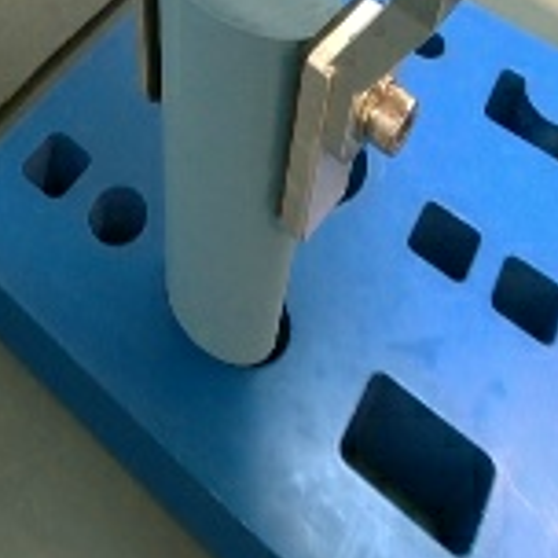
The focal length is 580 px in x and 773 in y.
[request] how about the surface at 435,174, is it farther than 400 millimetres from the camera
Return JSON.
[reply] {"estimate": false}
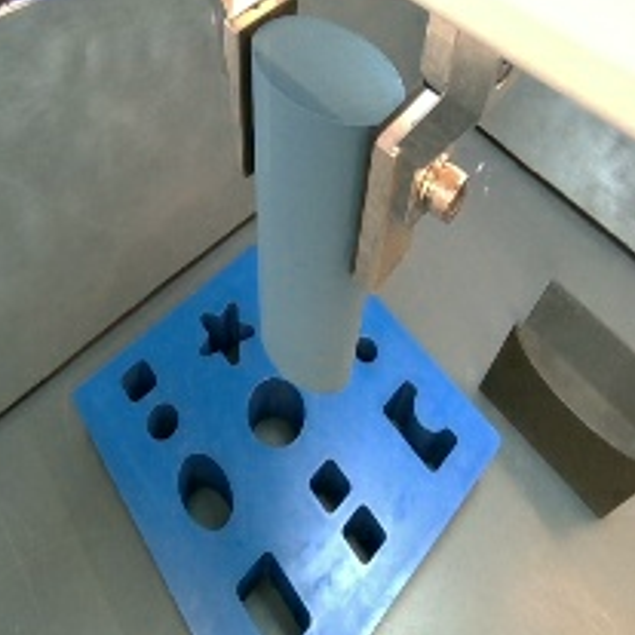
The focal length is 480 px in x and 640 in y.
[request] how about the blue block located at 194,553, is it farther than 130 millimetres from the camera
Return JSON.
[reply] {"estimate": true}
